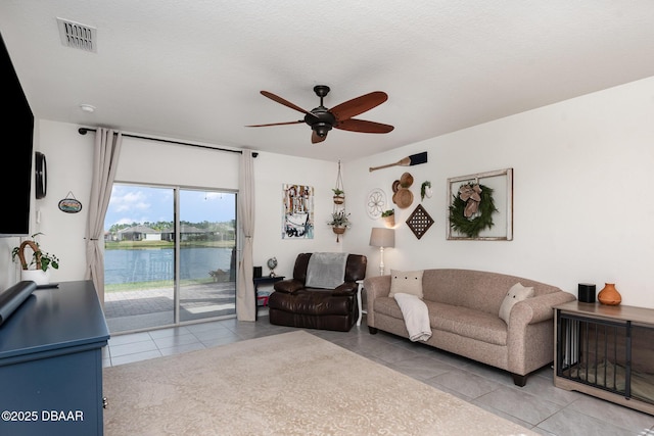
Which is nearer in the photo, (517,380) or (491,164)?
(517,380)

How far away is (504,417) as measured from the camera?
2520mm

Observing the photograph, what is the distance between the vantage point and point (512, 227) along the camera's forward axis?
3926 millimetres

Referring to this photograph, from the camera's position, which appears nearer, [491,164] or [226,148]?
[491,164]

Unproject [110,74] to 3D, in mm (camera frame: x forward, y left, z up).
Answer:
(2930, 1790, 1194)

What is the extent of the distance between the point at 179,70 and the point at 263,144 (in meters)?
2.38

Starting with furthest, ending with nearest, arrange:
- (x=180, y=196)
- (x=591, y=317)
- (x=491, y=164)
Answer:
1. (x=180, y=196)
2. (x=491, y=164)
3. (x=591, y=317)

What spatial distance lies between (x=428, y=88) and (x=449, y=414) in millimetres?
2670

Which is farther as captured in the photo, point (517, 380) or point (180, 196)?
point (180, 196)

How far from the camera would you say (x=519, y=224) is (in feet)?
12.7

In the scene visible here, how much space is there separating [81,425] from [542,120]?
429 cm

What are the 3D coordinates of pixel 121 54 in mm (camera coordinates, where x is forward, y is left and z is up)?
(2615, 1523, 1209)

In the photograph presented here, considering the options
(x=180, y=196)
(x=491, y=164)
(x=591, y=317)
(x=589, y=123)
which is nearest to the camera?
(x=591, y=317)

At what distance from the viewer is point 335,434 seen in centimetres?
226

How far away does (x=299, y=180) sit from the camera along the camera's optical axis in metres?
6.10

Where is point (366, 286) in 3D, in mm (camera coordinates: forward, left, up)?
(4699, -523, -910)

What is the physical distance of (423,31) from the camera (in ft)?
7.57

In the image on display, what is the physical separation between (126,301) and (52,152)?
206 centimetres

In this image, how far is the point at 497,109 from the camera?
376cm

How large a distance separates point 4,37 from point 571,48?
389 cm

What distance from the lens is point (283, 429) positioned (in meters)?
2.32

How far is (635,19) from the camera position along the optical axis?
217cm

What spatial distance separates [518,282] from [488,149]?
155 cm
